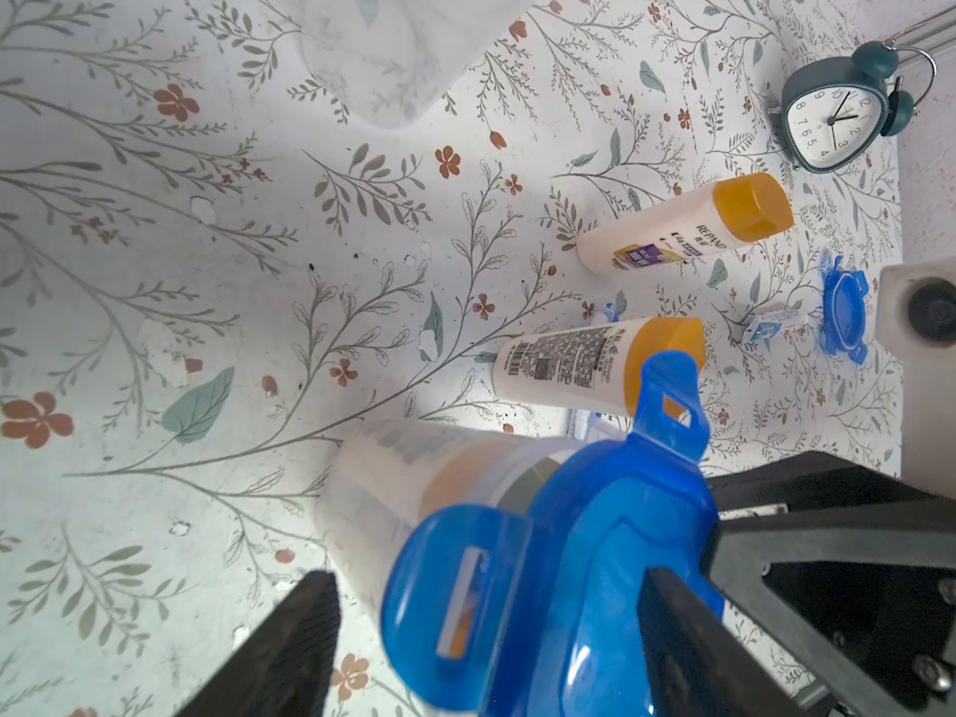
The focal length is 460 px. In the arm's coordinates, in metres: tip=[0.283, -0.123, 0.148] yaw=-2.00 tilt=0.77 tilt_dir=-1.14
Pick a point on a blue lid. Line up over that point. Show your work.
Blue lid: pixel (512, 638)
Going straight down, the gripper lands at: (499, 592)
Error right in the picture ≈ 0.003 m
Error up in the picture ≈ -0.009 m
Picture right, in the arm's axes = (cos(yaw), sin(yaw)) = (cos(-2.00), sin(-2.00)) = (-0.416, -0.909)
Picture up, in the arm's axes = (-sin(yaw), cos(yaw)) = (0.909, -0.416)
Move = error right × picture right + error up × picture up = 0.003 × (-0.416, -0.909) + (-0.009) × (0.909, -0.416) = (-0.009, 0.001) m
Goal = tip + move = (0.283, -0.123) + (-0.009, 0.001) = (0.274, -0.122) m
Distance to move = √((-0.009)² + 0.001²) = 0.009 m
Already lined up (within 0.02 m)? 0.009 < 0.02, so yes
